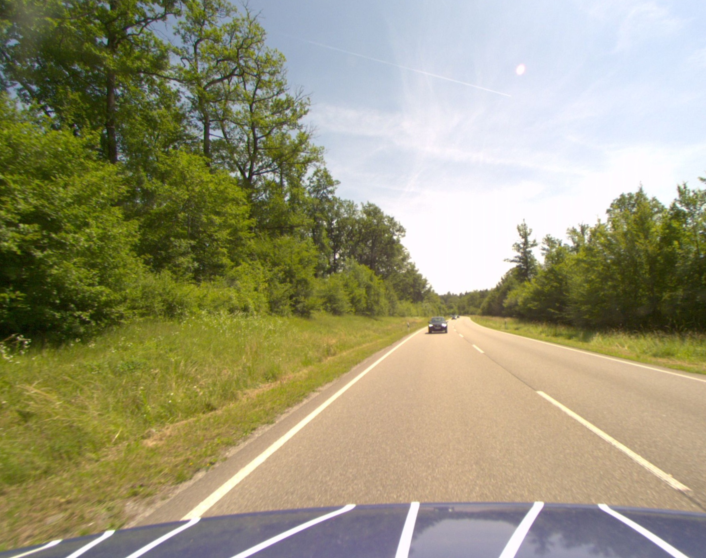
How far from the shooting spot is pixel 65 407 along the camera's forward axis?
22.1ft

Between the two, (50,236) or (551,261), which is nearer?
(50,236)

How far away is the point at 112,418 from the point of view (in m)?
5.96

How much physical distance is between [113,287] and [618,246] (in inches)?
1044

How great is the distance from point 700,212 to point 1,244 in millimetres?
27851

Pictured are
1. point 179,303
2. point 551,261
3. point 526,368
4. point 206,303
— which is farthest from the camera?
point 551,261

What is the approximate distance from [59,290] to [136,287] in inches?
195

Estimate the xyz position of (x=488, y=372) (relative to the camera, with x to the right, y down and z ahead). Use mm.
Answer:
(3914, 2662, 9775)

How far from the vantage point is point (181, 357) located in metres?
10.7

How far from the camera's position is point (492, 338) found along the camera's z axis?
23629 millimetres

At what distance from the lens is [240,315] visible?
18.7m

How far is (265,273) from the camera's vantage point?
86.1 feet

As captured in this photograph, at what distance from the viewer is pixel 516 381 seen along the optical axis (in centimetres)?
823

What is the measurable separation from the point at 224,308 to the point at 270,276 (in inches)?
280

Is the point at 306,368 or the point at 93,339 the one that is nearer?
the point at 93,339

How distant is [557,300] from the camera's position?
34034 mm

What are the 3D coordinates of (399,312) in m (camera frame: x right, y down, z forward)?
(9.84, 6.94, 73.27)

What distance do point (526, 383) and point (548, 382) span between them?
0.53m

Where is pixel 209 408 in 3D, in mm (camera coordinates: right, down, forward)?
(-2648, 2480, 7283)

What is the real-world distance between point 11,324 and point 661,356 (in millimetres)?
19864

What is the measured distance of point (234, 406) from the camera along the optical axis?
8077 mm

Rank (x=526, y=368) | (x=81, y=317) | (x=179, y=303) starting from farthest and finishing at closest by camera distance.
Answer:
(x=179, y=303) → (x=81, y=317) → (x=526, y=368)

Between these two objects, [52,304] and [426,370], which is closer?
[52,304]
